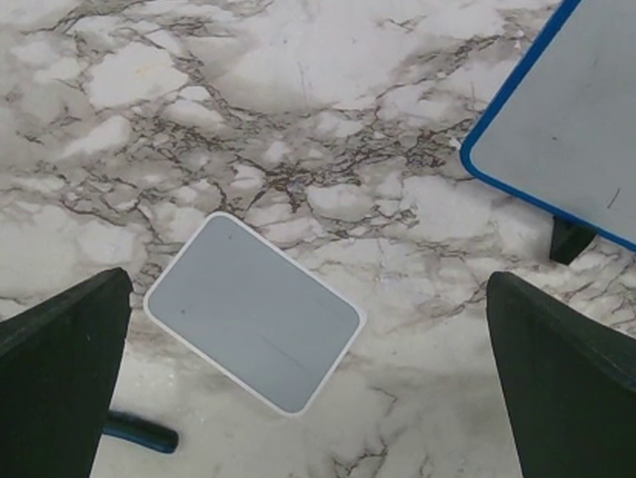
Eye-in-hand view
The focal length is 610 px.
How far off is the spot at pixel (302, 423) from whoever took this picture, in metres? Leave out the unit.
0.335

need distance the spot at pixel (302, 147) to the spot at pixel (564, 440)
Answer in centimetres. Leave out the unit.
28.3

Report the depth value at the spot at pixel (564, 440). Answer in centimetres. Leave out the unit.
10.1

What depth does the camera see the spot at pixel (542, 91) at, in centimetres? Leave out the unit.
28.6

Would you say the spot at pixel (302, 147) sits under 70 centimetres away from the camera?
Yes

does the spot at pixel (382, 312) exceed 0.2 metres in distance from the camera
Yes

